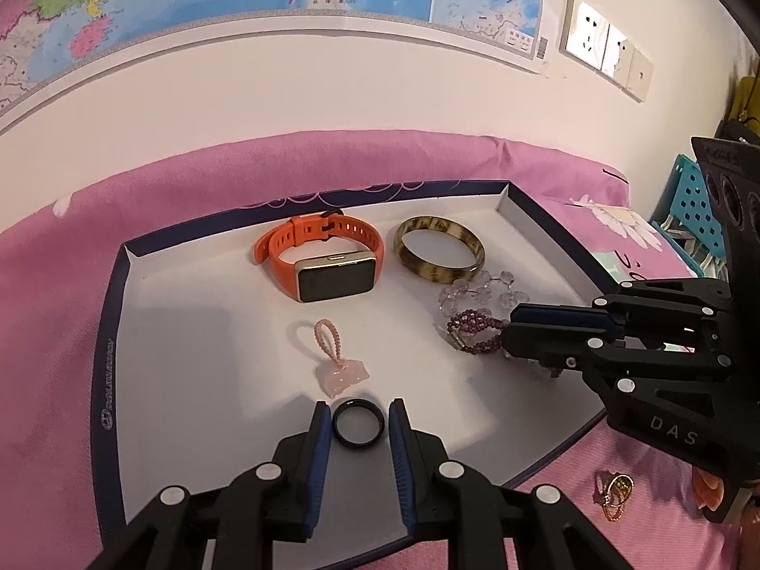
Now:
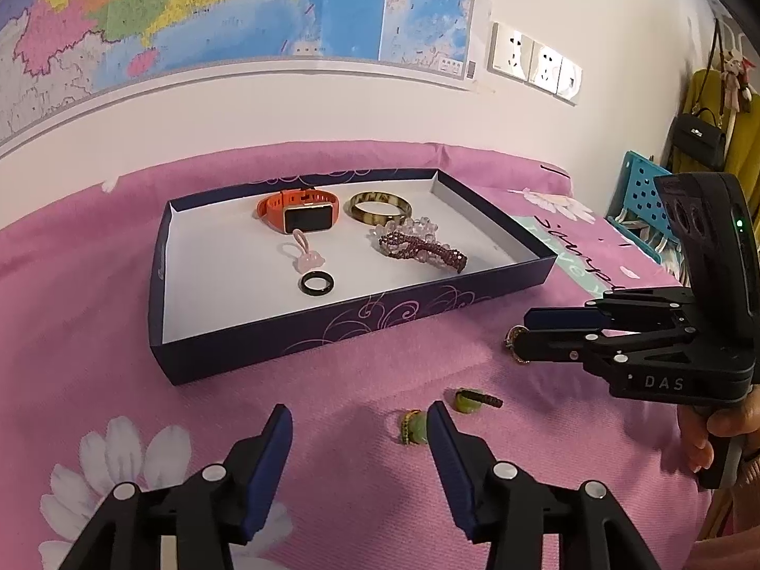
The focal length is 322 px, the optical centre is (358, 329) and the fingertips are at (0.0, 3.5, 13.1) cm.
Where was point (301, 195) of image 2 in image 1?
[322, 223]
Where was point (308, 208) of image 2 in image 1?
[337, 265]
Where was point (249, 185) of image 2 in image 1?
[245, 211]
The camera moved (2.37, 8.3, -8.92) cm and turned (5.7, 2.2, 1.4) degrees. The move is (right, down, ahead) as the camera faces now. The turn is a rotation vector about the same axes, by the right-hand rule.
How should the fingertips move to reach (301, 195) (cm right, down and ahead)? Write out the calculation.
Same point in image 1: (322, 223)
Lens distortion: too large to triangulate
Depth by eye ≈ 28.8 cm
Right of the camera ≈ -5.5 cm
Down from the camera ≈ -12.9 cm
Offset = (right, down, depth) - fingertips = (-5.5, -12.9, 28.8) - (0.0, 3.5, 13.1) = (-5.5, -16.4, 15.7) cm
Between the fingers? no
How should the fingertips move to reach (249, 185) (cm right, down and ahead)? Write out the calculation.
Same point in image 1: (245, 211)
Lens distortion: too large to triangulate
Depth by eye ≈ 26.9 cm
Right of the camera ≈ -10.2 cm
Down from the camera ≈ -13.5 cm
Offset = (right, down, depth) - fingertips = (-10.2, -13.5, 26.9) - (0.0, 3.5, 13.1) = (-10.2, -17.0, 13.8) cm
Between the fingers? no
